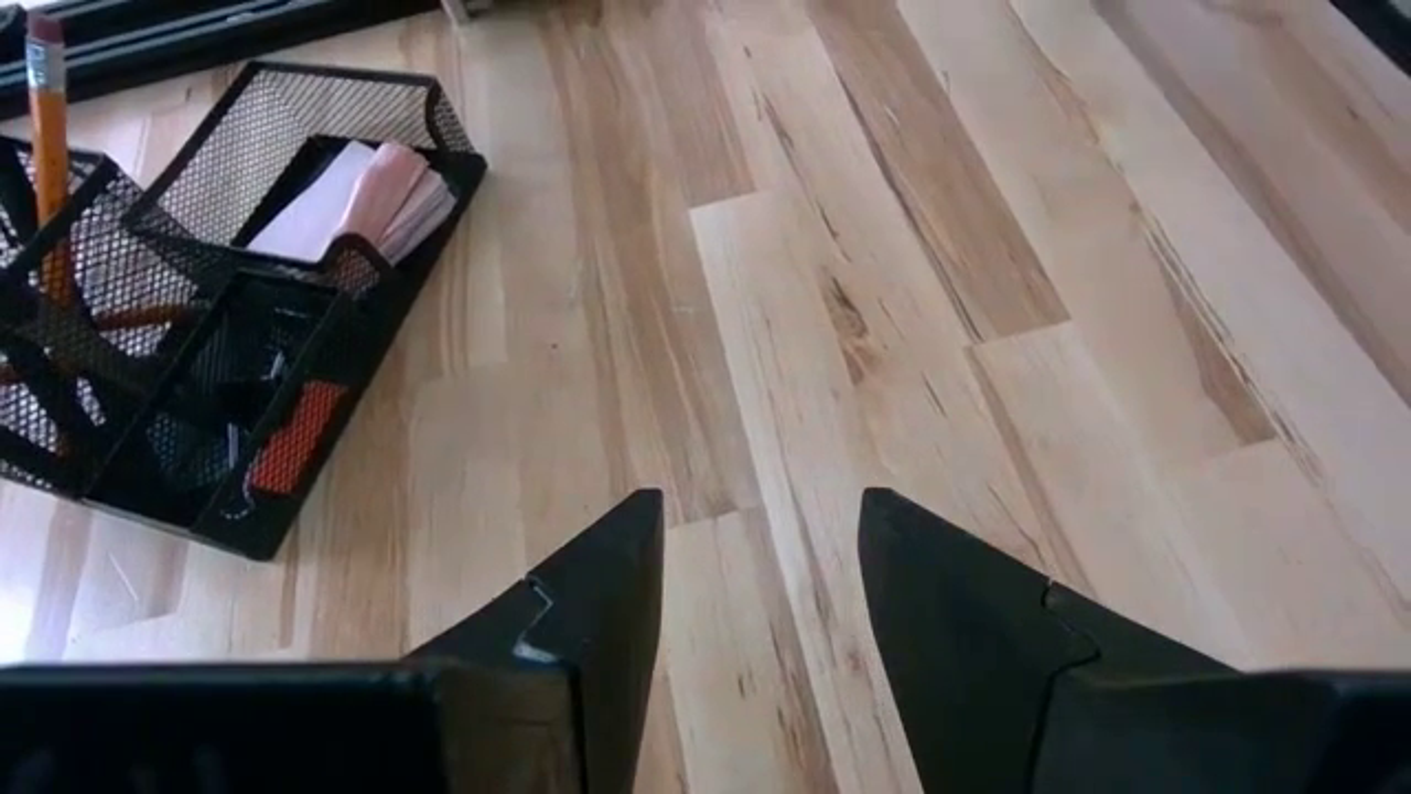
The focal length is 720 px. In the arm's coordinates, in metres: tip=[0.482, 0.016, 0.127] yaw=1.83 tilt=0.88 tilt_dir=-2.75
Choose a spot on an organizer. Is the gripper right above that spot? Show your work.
Organizer: at (179, 426)
Spot straight below the gripper: (810, 675)
Offset right in the picture ≈ -0.238 m
Offset up in the picture ≈ 0.091 m
Picture right, in the arm's axes = (cos(yaw), sin(yaw)) = (cos(1.83), sin(1.83)) = (-0.256, 0.967)
Picture up, in the arm's axes = (-sin(yaw), cos(yaw)) = (-0.967, -0.256)
Move = offset right · picture right + offset up · picture up = -0.238 · (-0.256, 0.967) + 0.091 · (-0.967, -0.256) = (-0.027, -0.253) m
New position = tip + move = (0.482, 0.016) + (-0.027, -0.253) = (0.455, -0.237) m
Distance to move = √((-0.027)² + (-0.253)²) = 0.254 m
Lined up (within 0.02 m)? 0.254 ≥ 0.02, so no
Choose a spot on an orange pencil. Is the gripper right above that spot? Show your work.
Orange pencil: at (51, 135)
Spot straight below the gripper: (810, 675)
Offset right in the picture ≈ -0.214 m
Offset up in the picture ≈ 0.138 m
Picture right, in the arm's axes = (cos(yaw), sin(yaw)) = (cos(1.83), sin(1.83)) = (-0.256, 0.967)
Picture up, in the arm's axes = (-sin(yaw), cos(yaw)) = (-0.967, -0.256)
Move = offset right · picture right + offset up · picture up = -0.214 · (-0.256, 0.967) + 0.138 · (-0.967, -0.256) = (-0.079, -0.242) m
New position = tip + move = (0.482, 0.016) + (-0.079, -0.242) = (0.403, -0.226) m
Distance to move = √((-0.079)² + (-0.242)²) = 0.255 m
Lined up (within 0.02 m)? 0.255 ≥ 0.02, so no
